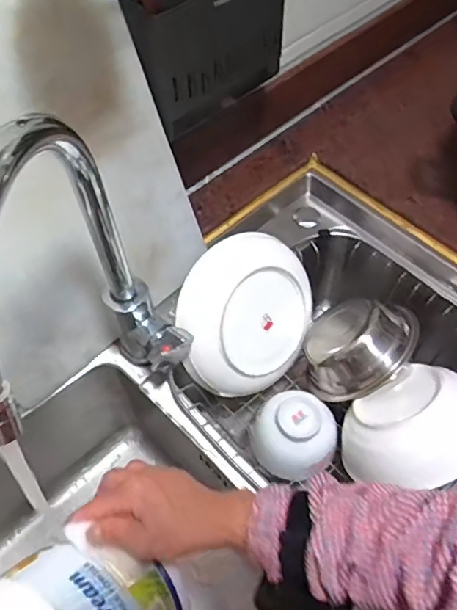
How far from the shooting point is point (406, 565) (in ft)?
1.07

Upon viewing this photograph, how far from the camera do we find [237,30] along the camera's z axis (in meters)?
0.55

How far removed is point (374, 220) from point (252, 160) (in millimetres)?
192

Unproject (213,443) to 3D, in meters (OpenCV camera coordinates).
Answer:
(-0.015, 0.147, 0.560)

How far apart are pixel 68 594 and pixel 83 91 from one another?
41.1 centimetres

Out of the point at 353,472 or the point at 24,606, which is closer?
the point at 24,606

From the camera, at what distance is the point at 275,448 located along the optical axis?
62.4cm

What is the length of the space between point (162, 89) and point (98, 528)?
0.41m

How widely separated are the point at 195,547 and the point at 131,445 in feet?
1.25

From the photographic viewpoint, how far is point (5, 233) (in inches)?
20.09

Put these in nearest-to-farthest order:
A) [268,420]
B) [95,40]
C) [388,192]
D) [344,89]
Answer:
[95,40] → [268,420] → [388,192] → [344,89]

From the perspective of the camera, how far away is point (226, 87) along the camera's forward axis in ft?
1.94

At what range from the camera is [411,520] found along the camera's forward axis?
336mm

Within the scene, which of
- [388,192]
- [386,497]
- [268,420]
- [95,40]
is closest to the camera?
[386,497]

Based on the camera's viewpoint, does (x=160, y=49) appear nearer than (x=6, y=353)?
Yes

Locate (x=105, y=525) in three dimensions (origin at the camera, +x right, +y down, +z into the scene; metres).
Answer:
(-0.095, 0.171, 0.412)

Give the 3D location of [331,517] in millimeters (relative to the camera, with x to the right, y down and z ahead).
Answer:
(71, 145, 359)

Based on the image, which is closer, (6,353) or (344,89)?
(6,353)

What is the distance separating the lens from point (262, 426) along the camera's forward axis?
0.64m

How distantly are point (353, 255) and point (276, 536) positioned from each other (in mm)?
444

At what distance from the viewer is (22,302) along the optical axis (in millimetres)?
551

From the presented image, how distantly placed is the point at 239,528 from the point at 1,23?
1.339 ft

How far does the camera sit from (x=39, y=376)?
59.0 centimetres
